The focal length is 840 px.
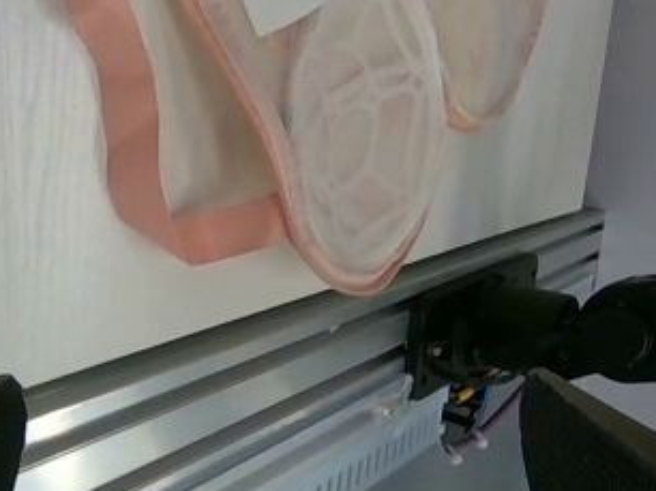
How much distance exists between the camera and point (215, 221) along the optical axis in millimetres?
325

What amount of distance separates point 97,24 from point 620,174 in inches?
26.59

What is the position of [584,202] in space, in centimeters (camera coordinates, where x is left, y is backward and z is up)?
(-25.7, -86.5, 4.3)

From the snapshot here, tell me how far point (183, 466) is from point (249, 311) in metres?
0.076

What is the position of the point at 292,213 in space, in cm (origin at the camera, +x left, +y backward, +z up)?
(1.5, -33.7, 1.3)

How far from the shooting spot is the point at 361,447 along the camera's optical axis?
50.5 cm

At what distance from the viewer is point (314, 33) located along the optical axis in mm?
333

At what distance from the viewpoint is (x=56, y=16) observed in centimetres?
26.9

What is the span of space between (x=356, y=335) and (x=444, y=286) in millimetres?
101

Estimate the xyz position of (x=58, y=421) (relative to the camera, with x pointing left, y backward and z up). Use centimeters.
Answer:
(9.9, -30.1, -6.5)

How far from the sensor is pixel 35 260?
280 millimetres

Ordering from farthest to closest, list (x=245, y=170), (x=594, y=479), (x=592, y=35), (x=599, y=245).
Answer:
(x=599, y=245)
(x=592, y=35)
(x=245, y=170)
(x=594, y=479)

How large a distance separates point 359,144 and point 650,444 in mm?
286

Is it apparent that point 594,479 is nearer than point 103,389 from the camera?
Yes

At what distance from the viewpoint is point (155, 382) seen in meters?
0.341

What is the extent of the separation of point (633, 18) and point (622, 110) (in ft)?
0.283

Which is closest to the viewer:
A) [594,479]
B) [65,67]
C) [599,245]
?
[594,479]

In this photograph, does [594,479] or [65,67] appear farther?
[65,67]

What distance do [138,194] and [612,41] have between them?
25.73 inches

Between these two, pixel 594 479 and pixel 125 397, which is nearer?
pixel 594 479

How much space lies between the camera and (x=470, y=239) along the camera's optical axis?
0.595 metres

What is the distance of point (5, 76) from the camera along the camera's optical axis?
257mm

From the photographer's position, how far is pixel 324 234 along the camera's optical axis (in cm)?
36.2
